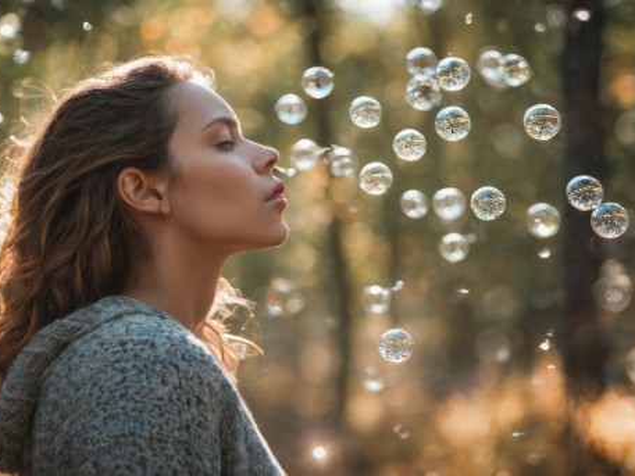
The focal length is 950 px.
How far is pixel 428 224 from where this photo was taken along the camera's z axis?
13.3 metres

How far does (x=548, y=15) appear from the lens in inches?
321

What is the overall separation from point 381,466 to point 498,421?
2166 millimetres

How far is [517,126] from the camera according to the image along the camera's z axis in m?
11.1

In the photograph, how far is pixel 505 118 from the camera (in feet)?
39.2

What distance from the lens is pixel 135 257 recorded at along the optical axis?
228 cm

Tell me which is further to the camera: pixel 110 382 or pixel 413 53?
pixel 413 53

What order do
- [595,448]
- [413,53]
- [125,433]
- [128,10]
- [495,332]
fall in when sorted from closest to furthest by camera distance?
[125,433] → [413,53] → [595,448] → [128,10] → [495,332]

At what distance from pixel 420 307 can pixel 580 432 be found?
1575 centimetres

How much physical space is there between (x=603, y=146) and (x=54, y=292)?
510 cm

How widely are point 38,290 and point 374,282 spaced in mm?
15353

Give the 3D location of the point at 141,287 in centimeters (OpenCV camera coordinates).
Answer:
(-42, 12, 229)

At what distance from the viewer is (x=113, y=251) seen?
7.44 ft

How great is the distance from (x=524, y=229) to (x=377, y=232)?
18.5ft

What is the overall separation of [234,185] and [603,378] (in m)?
4.67

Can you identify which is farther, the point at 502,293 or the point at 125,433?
the point at 502,293

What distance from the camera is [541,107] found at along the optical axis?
13.7 feet

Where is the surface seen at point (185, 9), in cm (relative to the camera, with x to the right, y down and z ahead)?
(-154, -267, 1112)

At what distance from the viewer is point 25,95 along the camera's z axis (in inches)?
325

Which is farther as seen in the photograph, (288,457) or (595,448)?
(288,457)

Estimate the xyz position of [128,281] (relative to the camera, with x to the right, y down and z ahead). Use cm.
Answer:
(-45, 10, 228)

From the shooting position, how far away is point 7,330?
89.4 inches

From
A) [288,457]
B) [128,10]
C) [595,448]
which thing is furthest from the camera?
[288,457]
